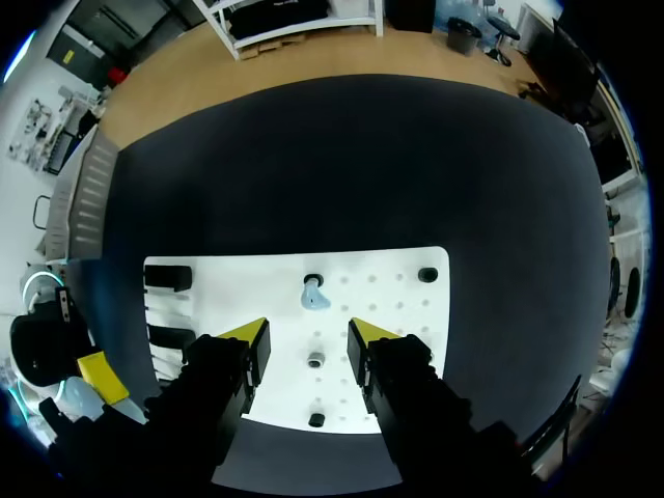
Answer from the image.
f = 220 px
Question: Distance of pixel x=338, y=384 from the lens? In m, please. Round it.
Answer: 0.14 m

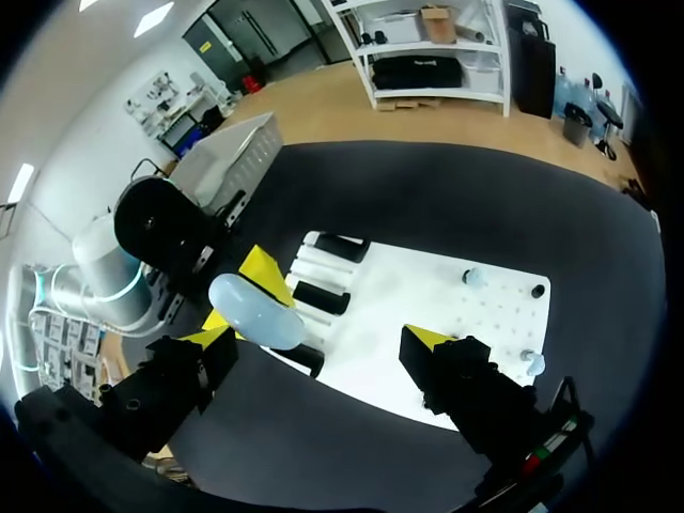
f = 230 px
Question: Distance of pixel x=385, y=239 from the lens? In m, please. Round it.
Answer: 0.25 m

